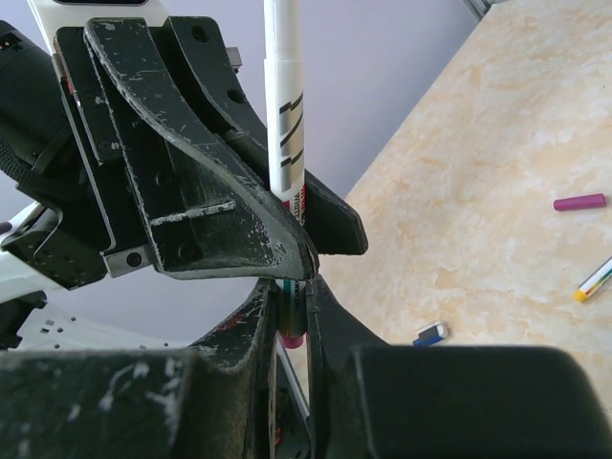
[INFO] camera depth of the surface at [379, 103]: 74.6 cm.
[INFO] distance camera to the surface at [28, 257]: 26.6 cm.
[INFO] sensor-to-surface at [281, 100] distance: 10.0 cm.
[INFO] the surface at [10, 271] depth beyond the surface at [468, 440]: 25.6 cm.
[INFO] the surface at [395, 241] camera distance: 54.1 cm.
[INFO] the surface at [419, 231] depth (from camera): 51.1 cm.
